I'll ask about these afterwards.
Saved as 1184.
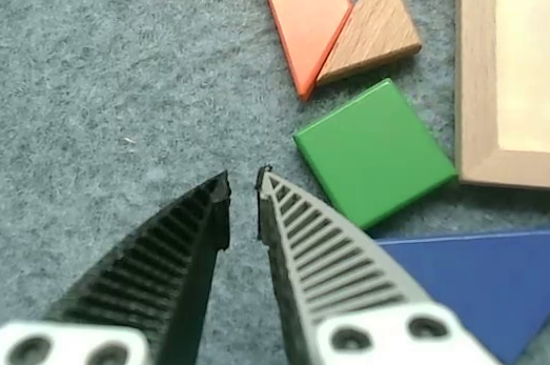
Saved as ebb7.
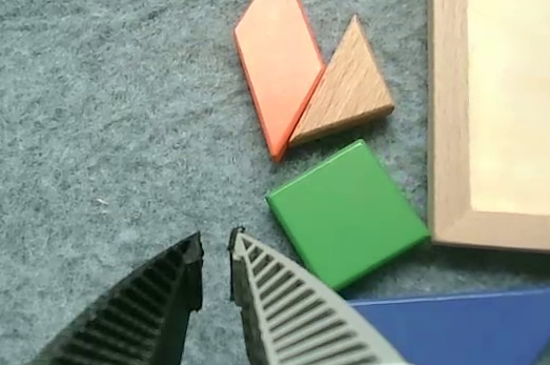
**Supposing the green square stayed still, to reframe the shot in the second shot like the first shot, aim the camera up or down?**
down

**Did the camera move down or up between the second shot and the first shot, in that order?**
down

